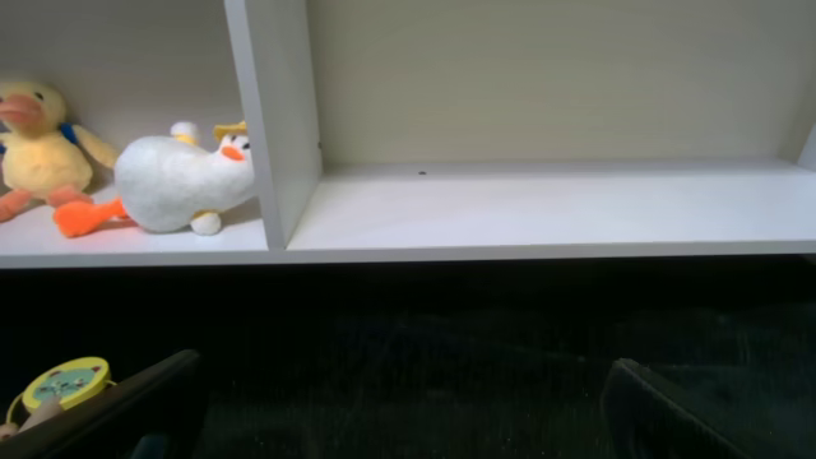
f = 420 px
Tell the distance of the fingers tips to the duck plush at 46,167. 17.2 inches
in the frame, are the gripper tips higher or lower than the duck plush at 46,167 lower
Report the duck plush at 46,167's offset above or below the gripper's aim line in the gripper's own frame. down 2.0 inches
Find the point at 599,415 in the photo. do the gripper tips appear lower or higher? higher
